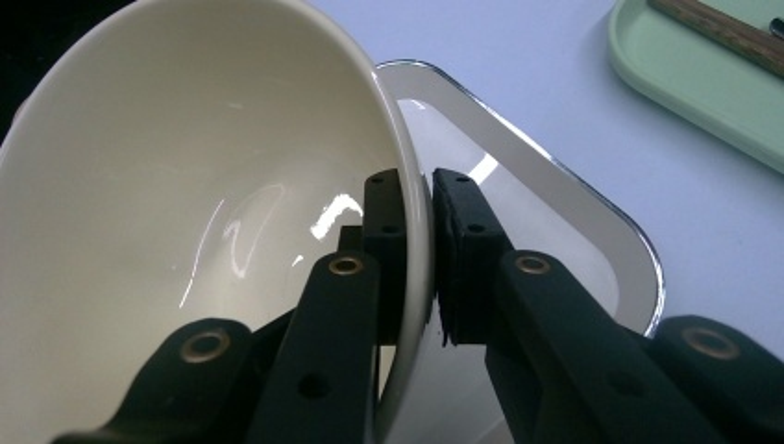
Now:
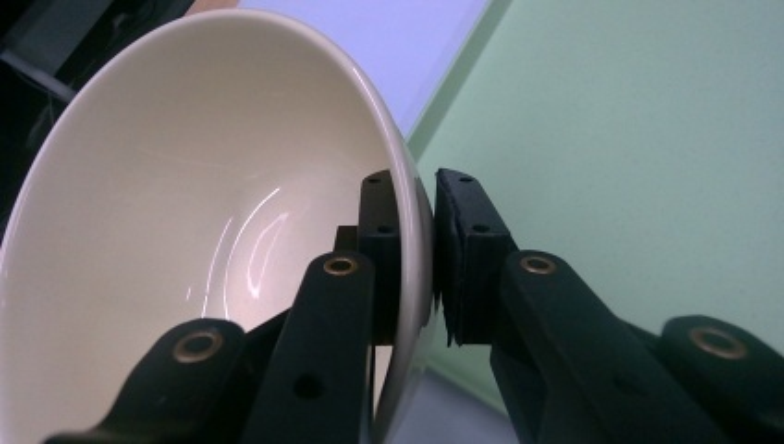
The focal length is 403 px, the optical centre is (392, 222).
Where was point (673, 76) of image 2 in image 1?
out of view
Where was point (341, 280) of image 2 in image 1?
on the gripper
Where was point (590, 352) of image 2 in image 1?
on the gripper
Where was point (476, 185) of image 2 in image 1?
on the gripper
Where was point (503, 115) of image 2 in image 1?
out of view
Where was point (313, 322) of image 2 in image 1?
on the gripper
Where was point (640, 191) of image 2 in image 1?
out of view
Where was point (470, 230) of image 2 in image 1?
on the gripper
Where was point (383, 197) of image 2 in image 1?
on the gripper
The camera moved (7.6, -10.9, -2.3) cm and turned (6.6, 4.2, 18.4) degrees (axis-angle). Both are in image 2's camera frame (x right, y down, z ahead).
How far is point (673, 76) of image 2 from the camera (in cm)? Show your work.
Match in image 1: out of view, so can't triangulate
Depth by eye ≈ 19.5 cm
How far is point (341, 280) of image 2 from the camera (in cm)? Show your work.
Match in image 1: it moves with the camera, so can't triangulate
Depth by eye ≈ 7.2 cm
